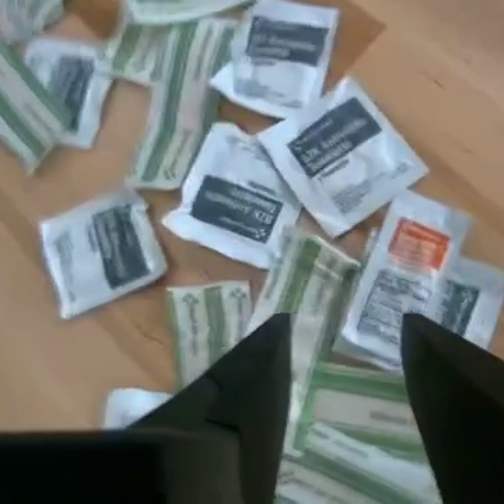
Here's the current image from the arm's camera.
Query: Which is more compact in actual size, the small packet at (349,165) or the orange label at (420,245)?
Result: the orange label
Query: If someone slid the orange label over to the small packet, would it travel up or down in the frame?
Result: up
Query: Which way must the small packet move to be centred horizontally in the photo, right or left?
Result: left
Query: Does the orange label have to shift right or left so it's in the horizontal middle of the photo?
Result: left
